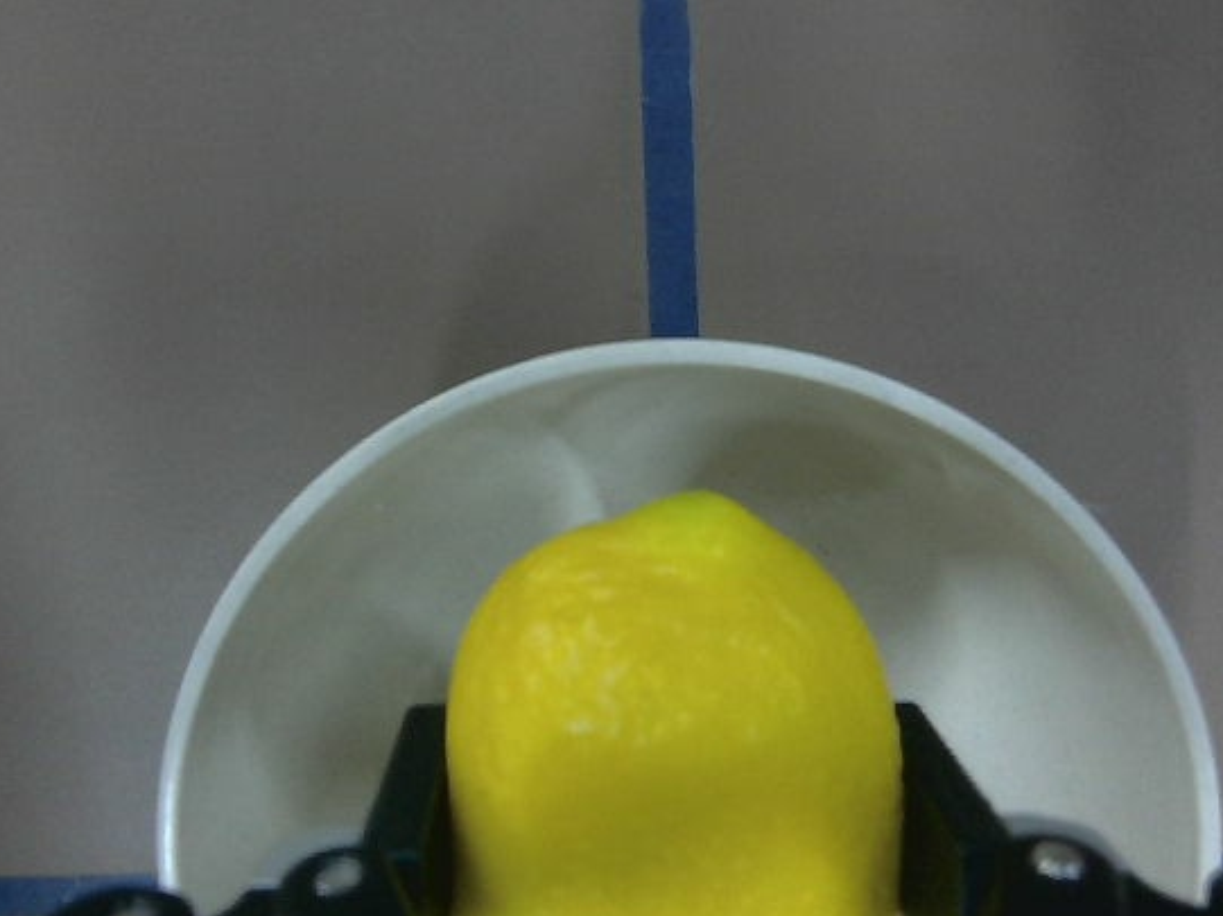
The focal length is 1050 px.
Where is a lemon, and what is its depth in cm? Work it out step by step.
Pixel: (670, 706)
Endpoints: (446, 706), (894, 706)
Span in pixels = 894 − 446 = 448 px
Physical span ≈ 5.8 cm
Depth = focal length × physical span / span in pixels = 1050 × 5.8 / 448 = 13.6 cm
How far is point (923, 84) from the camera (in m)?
0.204
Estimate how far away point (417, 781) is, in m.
0.132
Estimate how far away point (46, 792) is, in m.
0.231
